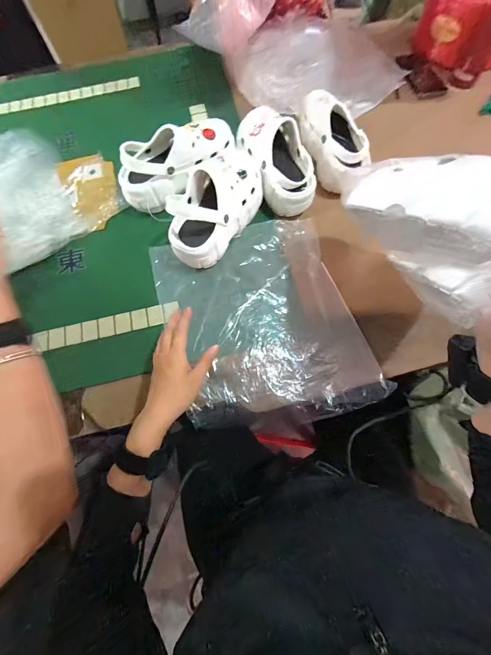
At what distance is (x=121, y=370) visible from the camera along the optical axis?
0.514 metres

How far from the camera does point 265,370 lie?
485mm

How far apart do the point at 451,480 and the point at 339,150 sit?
0.632 metres

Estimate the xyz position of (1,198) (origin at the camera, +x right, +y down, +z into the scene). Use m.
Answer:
(-0.428, -0.226, 0.486)

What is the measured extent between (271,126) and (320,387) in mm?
502

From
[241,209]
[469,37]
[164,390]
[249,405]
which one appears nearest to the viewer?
[164,390]

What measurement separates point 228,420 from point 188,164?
1.600 feet

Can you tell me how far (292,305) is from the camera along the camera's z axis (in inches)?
20.79

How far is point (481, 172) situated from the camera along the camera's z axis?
28.4 cm

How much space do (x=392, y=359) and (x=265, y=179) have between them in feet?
1.396

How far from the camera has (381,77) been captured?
0.703 meters

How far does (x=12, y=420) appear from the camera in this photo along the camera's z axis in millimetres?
266

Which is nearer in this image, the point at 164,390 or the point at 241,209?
the point at 164,390

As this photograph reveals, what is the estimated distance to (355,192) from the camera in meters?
0.415

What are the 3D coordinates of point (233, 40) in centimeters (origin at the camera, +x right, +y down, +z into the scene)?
(-2.4, -58.5, 56.4)

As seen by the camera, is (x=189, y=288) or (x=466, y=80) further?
(x=466, y=80)

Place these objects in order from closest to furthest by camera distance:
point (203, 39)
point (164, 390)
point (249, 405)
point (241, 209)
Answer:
point (164, 390) → point (249, 405) → point (241, 209) → point (203, 39)

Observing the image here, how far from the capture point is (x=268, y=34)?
680 millimetres

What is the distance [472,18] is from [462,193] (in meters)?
0.693

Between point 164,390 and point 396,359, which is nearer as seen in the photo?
point 164,390

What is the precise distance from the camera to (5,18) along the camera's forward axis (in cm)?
75.2

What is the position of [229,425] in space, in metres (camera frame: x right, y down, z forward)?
(-0.028, 0.169, 0.477)

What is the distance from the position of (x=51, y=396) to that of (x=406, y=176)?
49.4 centimetres
